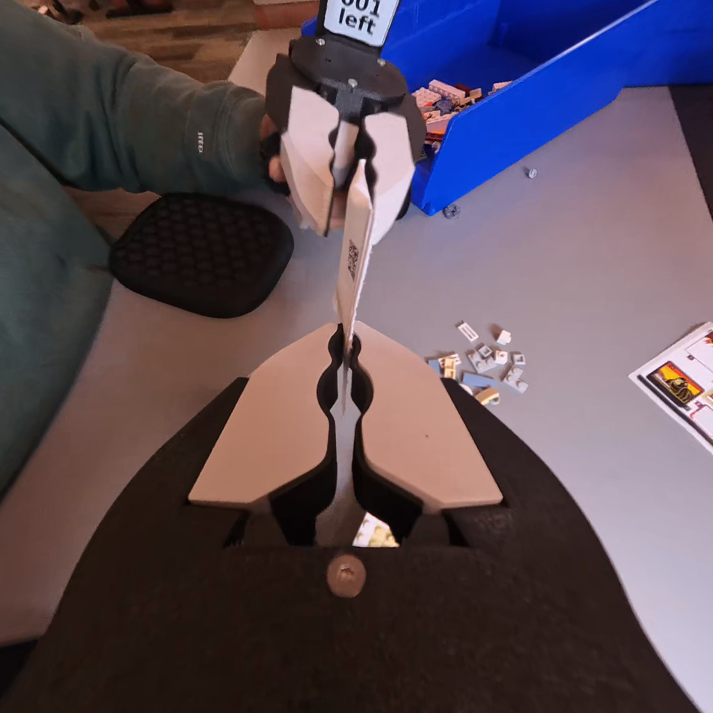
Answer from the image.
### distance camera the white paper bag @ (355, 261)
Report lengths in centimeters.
10.6

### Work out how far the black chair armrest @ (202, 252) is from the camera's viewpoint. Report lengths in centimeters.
30.8

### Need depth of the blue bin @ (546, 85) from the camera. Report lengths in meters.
0.260

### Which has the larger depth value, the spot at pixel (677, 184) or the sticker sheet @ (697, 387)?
spot at pixel (677, 184)

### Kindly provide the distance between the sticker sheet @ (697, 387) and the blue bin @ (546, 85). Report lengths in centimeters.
25.7

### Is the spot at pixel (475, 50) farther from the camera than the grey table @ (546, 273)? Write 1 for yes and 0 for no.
1

